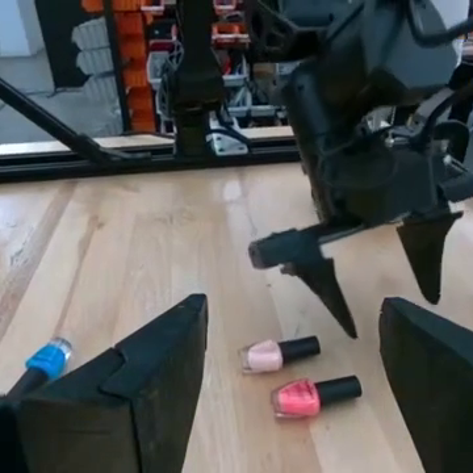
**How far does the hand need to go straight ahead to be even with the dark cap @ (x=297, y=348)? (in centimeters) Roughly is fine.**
18 cm

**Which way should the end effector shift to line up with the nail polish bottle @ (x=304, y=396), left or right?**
right

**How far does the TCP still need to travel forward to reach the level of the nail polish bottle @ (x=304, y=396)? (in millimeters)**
134 mm

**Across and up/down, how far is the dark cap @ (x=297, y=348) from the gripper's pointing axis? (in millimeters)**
right 26 mm, down 137 mm

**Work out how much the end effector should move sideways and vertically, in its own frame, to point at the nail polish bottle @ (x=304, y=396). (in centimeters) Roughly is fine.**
right 3 cm, down 14 cm

